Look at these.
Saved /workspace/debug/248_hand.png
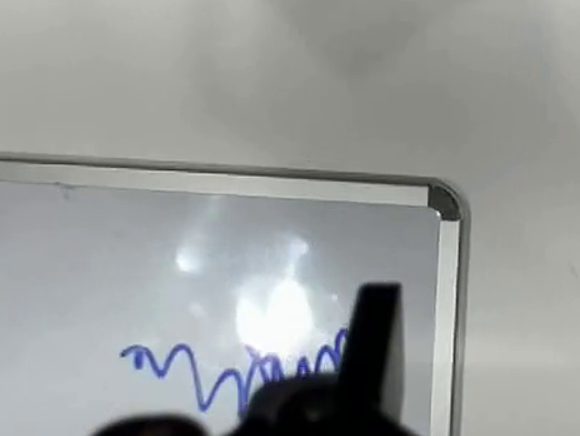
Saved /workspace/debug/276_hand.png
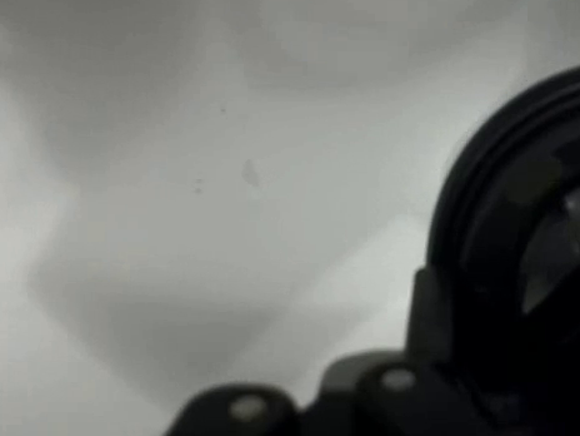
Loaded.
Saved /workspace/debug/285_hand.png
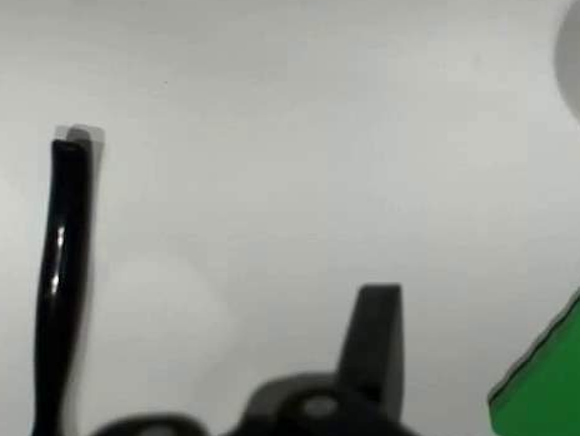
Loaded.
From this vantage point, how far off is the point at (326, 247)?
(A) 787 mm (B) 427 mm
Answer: B
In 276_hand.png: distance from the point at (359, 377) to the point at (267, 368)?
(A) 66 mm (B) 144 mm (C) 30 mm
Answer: B
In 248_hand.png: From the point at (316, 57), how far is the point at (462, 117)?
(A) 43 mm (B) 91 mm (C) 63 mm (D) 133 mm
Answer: B
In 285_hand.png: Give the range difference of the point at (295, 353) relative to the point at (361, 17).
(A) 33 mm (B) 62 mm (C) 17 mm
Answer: B
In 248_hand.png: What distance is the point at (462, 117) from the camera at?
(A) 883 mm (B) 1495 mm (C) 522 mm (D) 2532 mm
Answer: C
